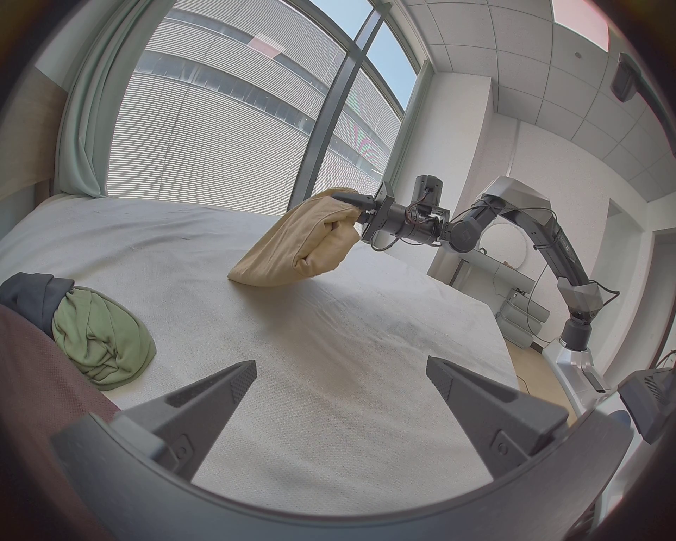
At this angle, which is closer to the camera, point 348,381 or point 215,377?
point 215,377

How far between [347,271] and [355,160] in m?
1.464

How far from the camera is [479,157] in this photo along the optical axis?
66.47 inches

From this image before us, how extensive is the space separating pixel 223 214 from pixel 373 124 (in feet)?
5.516

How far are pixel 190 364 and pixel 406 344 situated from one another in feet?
1.137

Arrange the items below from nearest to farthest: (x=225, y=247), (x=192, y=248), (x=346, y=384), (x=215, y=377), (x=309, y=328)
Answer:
1. (x=215, y=377)
2. (x=346, y=384)
3. (x=309, y=328)
4. (x=192, y=248)
5. (x=225, y=247)

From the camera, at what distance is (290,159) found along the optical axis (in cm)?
123.8

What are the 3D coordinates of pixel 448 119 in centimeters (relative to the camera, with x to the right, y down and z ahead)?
(126.8, -174.0, 151.4)

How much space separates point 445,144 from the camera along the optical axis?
159.1 cm

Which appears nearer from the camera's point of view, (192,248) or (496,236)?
(192,248)

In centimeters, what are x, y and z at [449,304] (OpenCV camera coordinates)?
(45.0, 13.3, 65.7)

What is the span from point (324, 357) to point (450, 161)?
7.424 feet

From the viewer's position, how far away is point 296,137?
1.169 meters

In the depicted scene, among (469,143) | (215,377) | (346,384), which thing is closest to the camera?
(215,377)

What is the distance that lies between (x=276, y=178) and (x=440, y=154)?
175.1 centimetres

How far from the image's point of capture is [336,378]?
213 mm

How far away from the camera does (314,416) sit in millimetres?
156

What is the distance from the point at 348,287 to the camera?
48.2 cm

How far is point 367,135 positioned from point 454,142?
998mm

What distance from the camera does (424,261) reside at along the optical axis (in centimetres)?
191.8

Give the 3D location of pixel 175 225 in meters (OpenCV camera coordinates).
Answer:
(-0.498, -0.140, 0.438)

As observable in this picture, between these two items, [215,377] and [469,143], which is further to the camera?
[469,143]

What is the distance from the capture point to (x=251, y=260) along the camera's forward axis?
0.318 m
